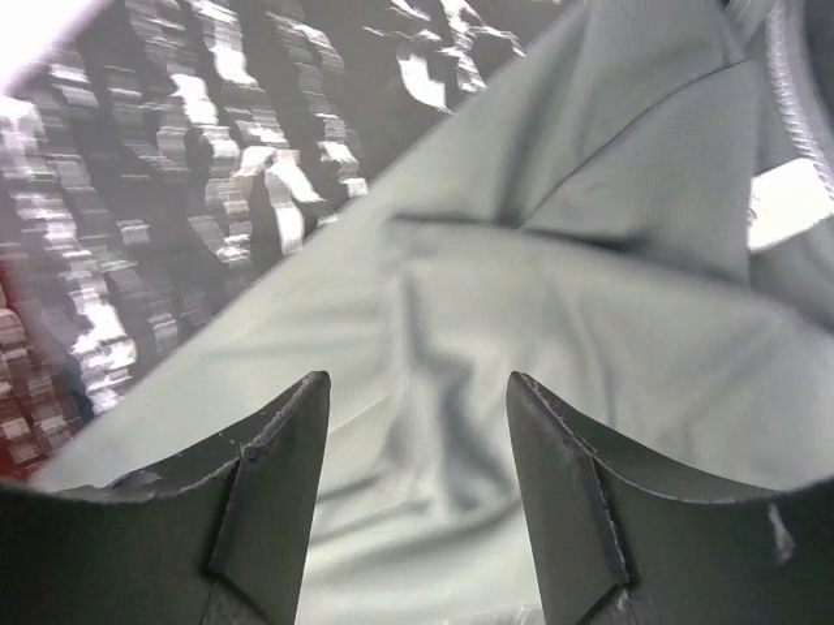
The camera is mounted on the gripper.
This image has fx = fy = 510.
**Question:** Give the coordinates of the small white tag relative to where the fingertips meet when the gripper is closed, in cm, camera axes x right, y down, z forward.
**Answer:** (13.8, -6.2, 3.6)

